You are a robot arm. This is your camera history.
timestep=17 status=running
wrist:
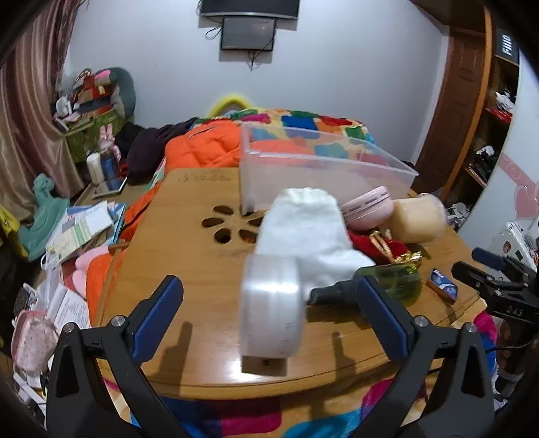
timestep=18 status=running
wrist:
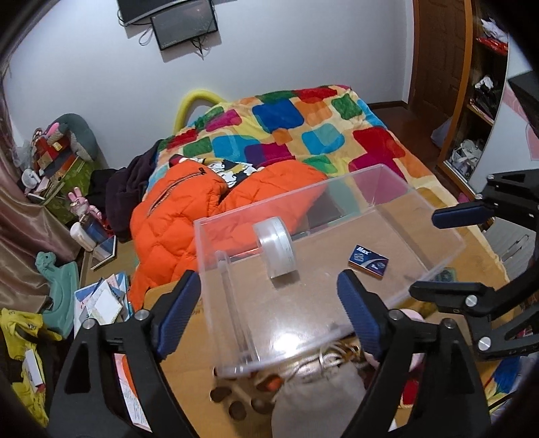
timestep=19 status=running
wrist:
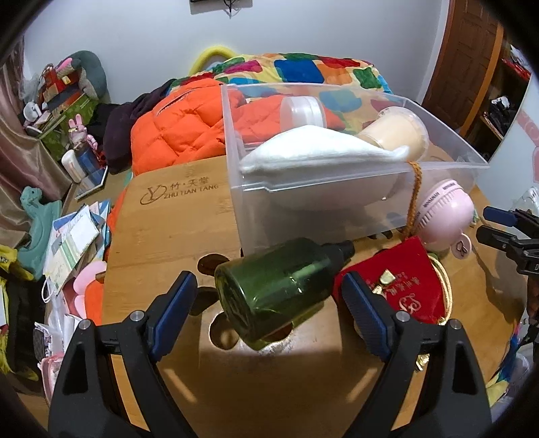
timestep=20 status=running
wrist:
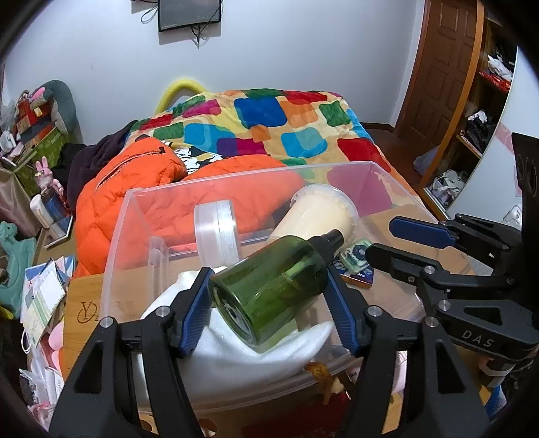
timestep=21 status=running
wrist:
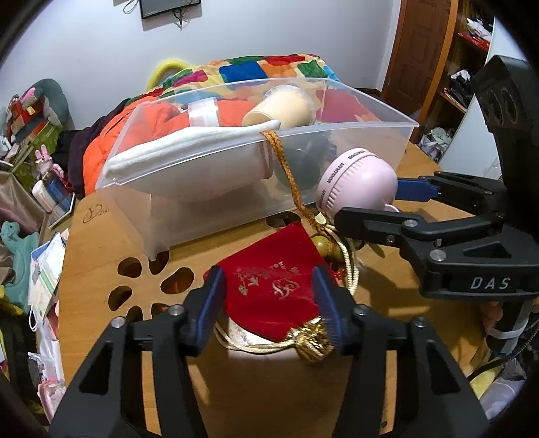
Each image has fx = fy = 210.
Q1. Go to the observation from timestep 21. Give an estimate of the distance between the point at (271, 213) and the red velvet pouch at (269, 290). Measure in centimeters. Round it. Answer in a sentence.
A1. I get 7 cm.

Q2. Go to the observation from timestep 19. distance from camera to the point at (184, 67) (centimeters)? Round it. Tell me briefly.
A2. Approximately 112 cm.

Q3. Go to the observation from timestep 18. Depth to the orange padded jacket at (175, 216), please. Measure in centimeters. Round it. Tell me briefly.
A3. 32 cm from the camera.

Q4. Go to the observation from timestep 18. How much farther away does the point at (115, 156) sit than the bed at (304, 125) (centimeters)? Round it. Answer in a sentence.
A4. That's about 65 cm.

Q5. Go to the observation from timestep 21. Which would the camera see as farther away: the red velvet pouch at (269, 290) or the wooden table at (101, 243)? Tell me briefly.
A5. The wooden table, by depth.

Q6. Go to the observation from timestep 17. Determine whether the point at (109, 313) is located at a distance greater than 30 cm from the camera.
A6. no

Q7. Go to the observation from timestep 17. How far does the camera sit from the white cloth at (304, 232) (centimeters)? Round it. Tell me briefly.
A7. 17 cm.

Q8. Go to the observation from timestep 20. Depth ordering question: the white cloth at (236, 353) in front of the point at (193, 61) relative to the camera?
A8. yes

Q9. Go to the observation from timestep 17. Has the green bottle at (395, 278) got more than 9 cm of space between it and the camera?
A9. yes

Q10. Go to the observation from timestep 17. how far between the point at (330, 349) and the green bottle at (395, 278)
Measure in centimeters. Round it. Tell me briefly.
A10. Close to 7 cm.

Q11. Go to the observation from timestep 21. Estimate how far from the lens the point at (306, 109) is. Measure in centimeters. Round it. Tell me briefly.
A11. Around 20 cm.

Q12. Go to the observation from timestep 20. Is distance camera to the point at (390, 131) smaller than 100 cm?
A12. no

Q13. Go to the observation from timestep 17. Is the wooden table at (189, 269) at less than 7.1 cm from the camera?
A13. no

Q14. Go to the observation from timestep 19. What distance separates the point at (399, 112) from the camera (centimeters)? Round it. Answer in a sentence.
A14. The camera is 16 cm from the point at (399, 112).

